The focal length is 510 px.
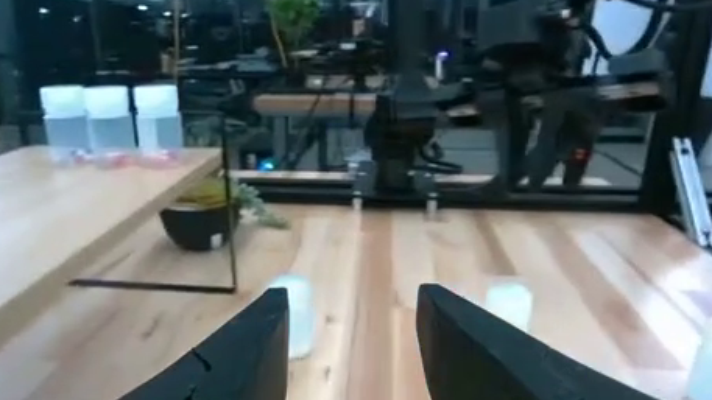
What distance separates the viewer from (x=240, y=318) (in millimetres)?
85

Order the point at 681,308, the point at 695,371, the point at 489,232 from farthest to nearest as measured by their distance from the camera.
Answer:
the point at 489,232, the point at 681,308, the point at 695,371

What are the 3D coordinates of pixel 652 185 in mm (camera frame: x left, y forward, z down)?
(-414, 753, -19)

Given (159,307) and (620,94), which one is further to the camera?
(159,307)

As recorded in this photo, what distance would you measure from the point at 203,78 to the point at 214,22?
0.439 metres

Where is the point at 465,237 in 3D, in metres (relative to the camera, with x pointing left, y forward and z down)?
(-0.137, 0.663, 0.049)

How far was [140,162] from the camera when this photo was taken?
15.74 inches

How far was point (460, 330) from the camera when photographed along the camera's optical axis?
0.083 meters

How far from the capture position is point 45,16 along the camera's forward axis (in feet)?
13.110

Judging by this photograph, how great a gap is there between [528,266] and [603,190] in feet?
0.987

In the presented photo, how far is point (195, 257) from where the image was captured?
1.905 feet

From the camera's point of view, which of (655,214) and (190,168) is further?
(655,214)

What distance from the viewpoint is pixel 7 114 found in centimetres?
413.6

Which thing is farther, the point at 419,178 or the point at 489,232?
the point at 419,178

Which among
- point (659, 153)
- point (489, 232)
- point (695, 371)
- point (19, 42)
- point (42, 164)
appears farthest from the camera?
point (19, 42)

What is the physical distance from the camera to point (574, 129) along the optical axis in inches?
16.82

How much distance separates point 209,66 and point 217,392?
4188mm

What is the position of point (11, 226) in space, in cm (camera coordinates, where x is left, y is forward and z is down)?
(19.3, 26.3, 1.5)

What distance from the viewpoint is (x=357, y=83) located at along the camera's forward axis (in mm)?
2259

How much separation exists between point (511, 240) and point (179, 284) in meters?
0.407

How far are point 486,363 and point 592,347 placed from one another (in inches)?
16.22

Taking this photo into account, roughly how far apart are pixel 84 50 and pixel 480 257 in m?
4.399

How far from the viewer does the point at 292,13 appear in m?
2.120
